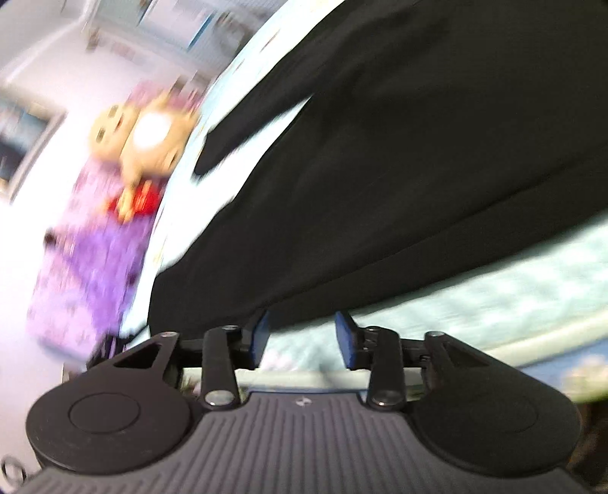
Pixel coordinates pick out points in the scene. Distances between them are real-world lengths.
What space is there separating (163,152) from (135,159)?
6.00 inches

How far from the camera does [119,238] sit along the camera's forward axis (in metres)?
1.024

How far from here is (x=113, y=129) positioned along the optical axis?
106.4 cm

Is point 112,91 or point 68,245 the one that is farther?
point 112,91

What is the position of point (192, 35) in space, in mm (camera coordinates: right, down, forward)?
(-971, -1850, 1772)

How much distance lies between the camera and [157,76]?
1.689 m

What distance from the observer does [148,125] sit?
1.138 meters

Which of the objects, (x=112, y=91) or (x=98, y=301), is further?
(x=112, y=91)

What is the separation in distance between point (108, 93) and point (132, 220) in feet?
3.734

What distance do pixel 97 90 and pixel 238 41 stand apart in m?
1.252

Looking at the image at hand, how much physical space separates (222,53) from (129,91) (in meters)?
0.946

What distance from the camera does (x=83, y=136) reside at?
121.0 cm

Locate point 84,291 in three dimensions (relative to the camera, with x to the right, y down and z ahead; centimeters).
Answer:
(-95.5, 18.3, 93.5)

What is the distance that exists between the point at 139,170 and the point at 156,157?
0.109 meters

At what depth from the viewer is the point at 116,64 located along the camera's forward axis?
143.9cm

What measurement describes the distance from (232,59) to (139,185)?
5.382 feet

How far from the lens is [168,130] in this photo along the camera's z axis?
1167 mm

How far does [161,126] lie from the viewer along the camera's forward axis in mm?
1158

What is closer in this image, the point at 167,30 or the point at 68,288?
the point at 68,288

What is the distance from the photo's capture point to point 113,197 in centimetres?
115.6

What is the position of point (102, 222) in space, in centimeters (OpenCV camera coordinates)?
(-96.1, -12.4, 108.1)
